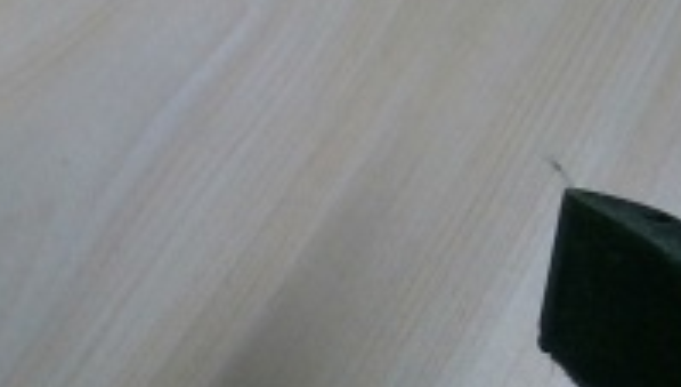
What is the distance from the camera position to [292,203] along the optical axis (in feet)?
0.549

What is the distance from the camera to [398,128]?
0.593 ft

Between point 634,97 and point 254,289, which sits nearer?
point 254,289

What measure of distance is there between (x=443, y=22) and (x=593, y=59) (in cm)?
3.8

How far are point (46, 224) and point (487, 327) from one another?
0.097m

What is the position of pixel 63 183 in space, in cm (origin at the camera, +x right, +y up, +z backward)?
(-6.2, 0.2, -15.8)

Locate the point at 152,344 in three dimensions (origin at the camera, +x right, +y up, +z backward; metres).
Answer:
(-0.039, -0.031, -0.149)

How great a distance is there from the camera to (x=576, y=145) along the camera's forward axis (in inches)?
7.42

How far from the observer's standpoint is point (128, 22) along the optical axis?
0.584 feet

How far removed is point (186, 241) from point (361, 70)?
6.1 centimetres

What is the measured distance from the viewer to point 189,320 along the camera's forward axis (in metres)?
0.152

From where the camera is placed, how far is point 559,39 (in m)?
0.201

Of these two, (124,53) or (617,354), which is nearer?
(617,354)

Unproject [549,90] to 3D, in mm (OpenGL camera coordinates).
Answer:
(49, 25, -193)

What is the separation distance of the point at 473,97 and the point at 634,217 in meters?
0.100

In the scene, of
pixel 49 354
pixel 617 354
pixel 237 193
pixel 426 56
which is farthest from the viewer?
pixel 426 56

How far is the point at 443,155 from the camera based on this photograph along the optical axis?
0.591ft

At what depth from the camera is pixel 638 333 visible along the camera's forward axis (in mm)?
88

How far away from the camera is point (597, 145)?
0.189 meters

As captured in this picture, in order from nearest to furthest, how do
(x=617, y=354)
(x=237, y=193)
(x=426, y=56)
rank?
(x=617, y=354) < (x=237, y=193) < (x=426, y=56)

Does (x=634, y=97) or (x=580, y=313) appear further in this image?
(x=634, y=97)

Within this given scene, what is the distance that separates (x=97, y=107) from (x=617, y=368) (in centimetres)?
12.2

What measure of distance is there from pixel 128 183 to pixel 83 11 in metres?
0.049
